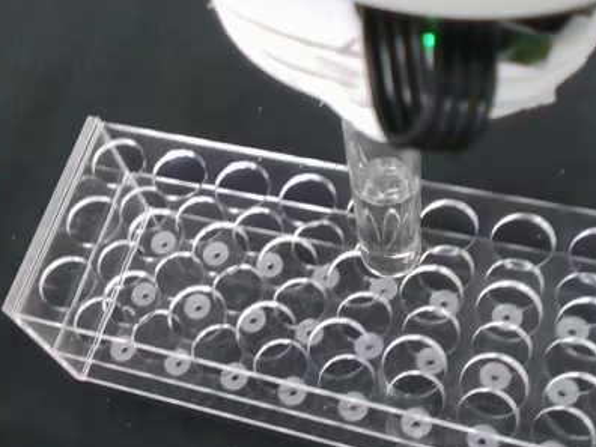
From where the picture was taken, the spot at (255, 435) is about 34 cm away.
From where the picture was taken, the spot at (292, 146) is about 40 cm away.
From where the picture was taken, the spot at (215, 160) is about 34 cm away.
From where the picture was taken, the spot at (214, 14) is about 44 cm away.
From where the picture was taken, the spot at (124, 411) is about 35 cm away.
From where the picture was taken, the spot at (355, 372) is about 35 cm away.
